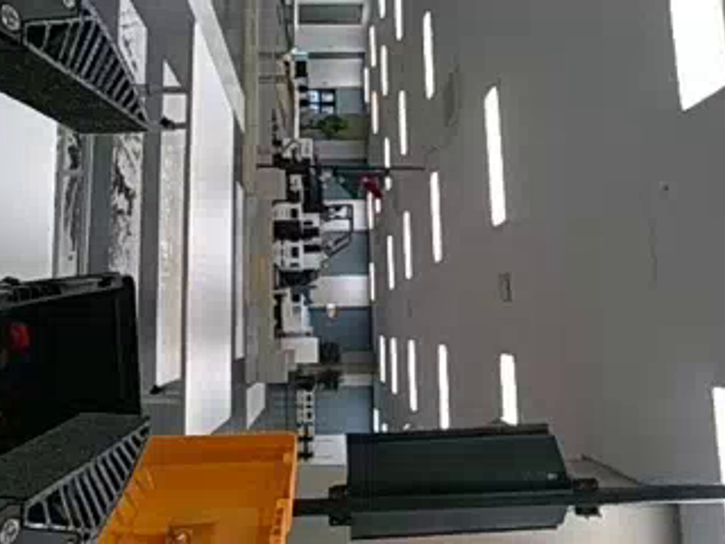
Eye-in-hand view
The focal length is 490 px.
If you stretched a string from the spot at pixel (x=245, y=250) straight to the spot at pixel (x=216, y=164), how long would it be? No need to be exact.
17ft.
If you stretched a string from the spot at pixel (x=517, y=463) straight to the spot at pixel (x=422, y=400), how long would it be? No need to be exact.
20ft.
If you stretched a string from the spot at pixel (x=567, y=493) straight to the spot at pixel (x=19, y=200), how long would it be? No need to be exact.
5ft.
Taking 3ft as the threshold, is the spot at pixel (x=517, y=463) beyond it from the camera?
Yes.
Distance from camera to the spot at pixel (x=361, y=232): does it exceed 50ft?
No.
